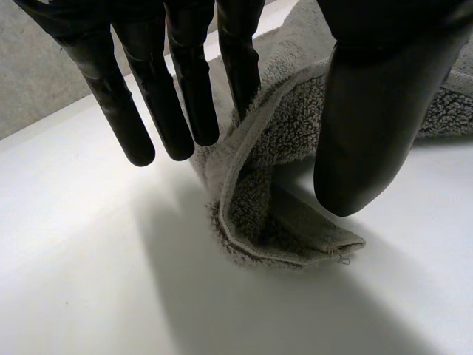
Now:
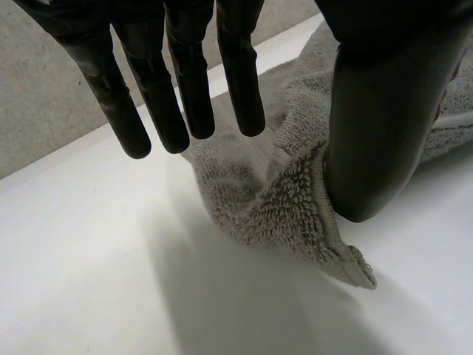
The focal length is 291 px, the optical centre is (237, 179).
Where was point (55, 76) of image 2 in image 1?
[34, 41]
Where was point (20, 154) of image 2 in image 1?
[0, 124]
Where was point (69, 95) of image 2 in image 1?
[51, 61]
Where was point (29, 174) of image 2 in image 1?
[10, 144]
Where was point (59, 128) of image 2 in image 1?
[41, 97]
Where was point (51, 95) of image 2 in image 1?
[30, 61]
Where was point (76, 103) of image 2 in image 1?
[58, 71]
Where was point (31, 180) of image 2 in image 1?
[12, 150]
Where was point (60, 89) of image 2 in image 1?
[40, 55]
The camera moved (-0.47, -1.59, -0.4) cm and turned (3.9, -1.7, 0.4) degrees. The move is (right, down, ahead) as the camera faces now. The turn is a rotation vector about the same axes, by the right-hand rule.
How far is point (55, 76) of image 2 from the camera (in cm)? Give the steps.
Match in image 1: (34, 41)
Lens distortion: small
Without the rotation = (34, 41) rotated by (-3.9, 1.7, -0.4) degrees = (51, 68)
Disparity in y = 68 − 76 = -8 px, too small to triangulate
Depth ≈ 59.7 cm
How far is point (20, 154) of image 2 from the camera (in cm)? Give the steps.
Match in image 1: (0, 124)
Lens distortion: small
Without the rotation = (0, 124) rotated by (-3.9, 1.7, -0.4) degrees = (16, 147)
Disparity in y = 147 − 154 = -7 px, too small to triangulate
Depth ≈ 61.8 cm
